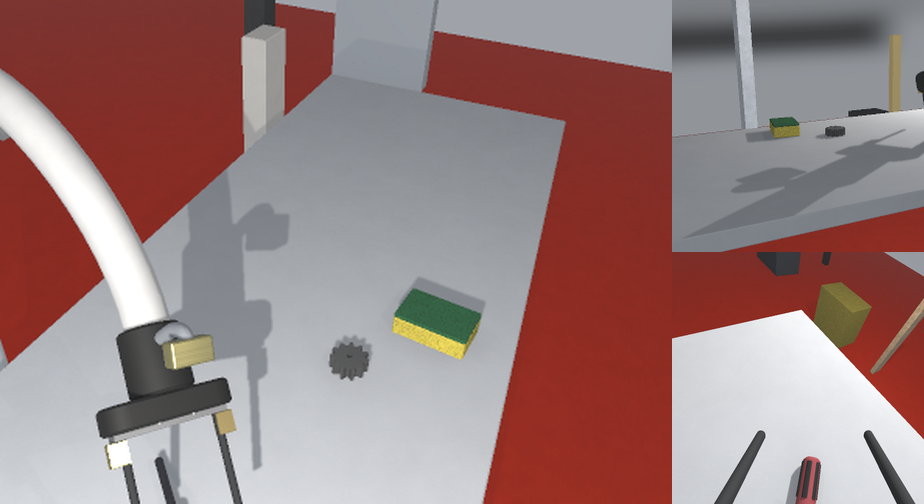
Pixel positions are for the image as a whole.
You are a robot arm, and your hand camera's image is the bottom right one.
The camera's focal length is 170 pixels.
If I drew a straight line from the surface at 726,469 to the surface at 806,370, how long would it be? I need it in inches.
6.7 inches
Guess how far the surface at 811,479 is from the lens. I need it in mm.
About 173 millimeters from the camera.
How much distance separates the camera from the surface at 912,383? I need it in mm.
Around 1498 millimeters.
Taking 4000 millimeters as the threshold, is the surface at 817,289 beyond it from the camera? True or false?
false
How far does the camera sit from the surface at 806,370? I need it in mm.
Looks like 283 millimeters.
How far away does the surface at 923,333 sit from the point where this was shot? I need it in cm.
I'd say 202.2 centimeters.
